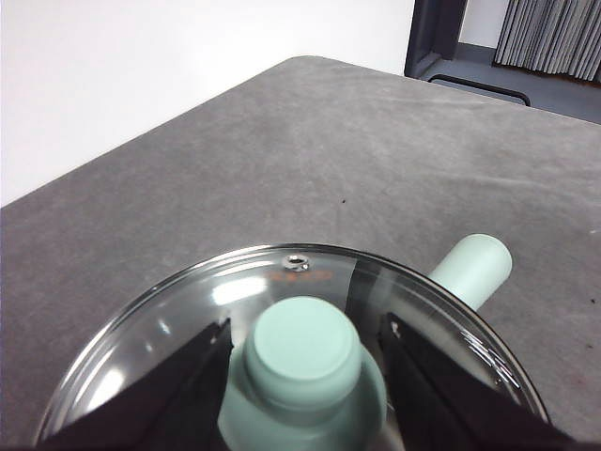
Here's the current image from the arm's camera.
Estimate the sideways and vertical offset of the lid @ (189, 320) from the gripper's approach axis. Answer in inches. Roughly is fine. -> Move the gripper 2 inches left and 1 inch down.
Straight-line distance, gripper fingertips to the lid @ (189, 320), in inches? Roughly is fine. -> Distance is 3 inches.
